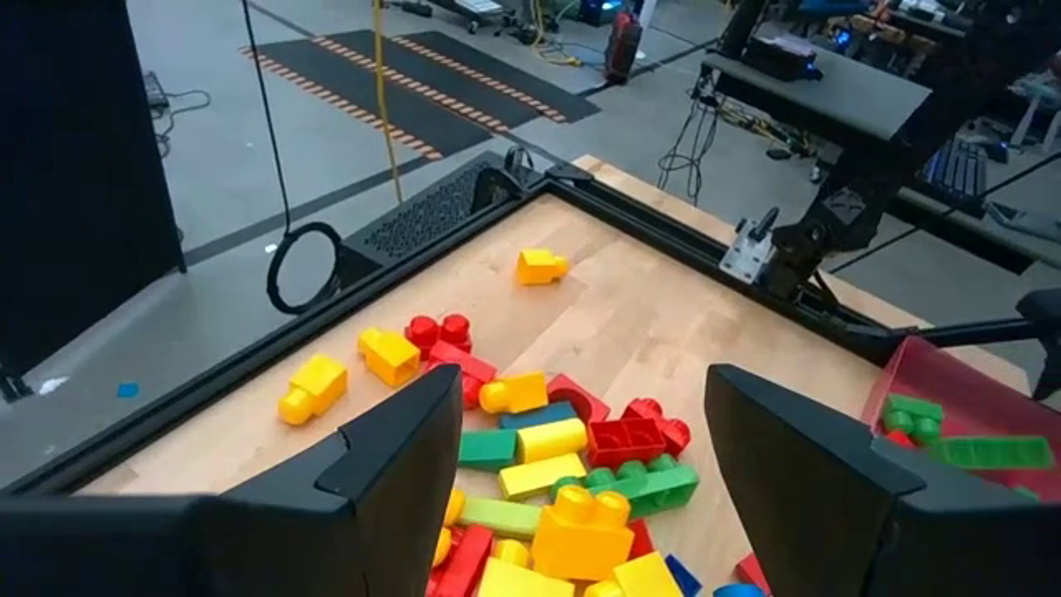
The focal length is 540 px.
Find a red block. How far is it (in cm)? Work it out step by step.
Pixel: (566, 390)
Opposite edges: (551, 383), (602, 420)
Span in pixels = √((602 - 551)² + (420 - 383)²) = 63 px
Physical span ≈ 5.8 cm
Depth = focal length × physical span / span in pixels = 540 × 5.8 / 63 = 49.7 cm
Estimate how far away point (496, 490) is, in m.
0.445
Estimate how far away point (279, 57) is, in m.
2.894
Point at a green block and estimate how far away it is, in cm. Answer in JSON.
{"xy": [488, 446], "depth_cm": 45.2}
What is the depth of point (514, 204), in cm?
76.2
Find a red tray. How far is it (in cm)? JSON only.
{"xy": [988, 408], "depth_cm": 63.9}
